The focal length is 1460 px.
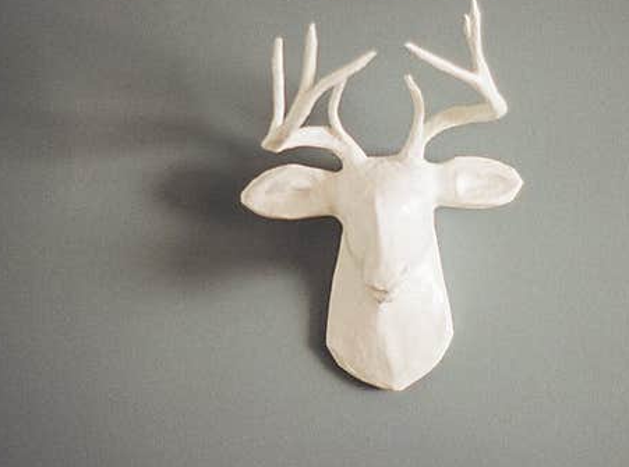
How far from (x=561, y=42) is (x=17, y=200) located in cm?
116

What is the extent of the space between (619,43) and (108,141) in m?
1.07

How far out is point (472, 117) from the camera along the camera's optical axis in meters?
2.77

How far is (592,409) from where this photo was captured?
2.92 m

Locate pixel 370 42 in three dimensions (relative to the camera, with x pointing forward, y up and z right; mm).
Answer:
(2983, 391, 114)

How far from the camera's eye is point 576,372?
2.93 metres

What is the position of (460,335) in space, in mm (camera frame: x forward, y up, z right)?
(2936, -206, 296)

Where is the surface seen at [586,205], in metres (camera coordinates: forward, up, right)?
(2.94, 0.06, 0.55)

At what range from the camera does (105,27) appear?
9.94 feet

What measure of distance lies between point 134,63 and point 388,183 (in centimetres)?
63

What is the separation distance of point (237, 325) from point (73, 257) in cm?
37

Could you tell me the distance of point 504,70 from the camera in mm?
2961

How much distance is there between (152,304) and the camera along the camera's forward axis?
3.00m

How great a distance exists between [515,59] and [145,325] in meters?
0.93

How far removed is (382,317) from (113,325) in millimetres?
571

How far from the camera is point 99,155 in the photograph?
3020 millimetres

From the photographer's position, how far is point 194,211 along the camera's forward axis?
2987mm

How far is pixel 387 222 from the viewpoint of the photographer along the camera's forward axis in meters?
2.70
